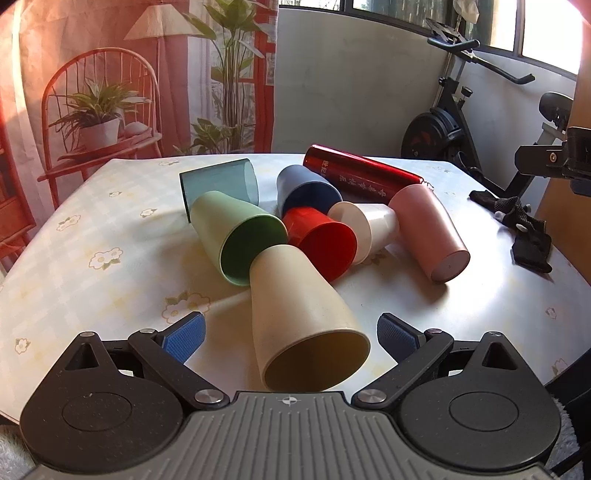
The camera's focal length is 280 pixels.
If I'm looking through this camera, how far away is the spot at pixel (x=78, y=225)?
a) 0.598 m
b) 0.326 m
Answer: b) 0.326 m
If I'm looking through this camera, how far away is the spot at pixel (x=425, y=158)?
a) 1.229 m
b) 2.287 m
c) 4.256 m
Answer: a) 1.229 m
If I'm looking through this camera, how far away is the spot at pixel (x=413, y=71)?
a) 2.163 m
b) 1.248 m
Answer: b) 1.248 m
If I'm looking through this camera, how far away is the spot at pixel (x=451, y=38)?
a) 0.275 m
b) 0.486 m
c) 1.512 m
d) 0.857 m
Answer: d) 0.857 m
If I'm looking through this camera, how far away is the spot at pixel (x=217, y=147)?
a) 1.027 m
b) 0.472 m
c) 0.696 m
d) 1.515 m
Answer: a) 1.027 m
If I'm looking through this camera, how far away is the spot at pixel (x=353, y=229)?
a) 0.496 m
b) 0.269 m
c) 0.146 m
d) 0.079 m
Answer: b) 0.269 m
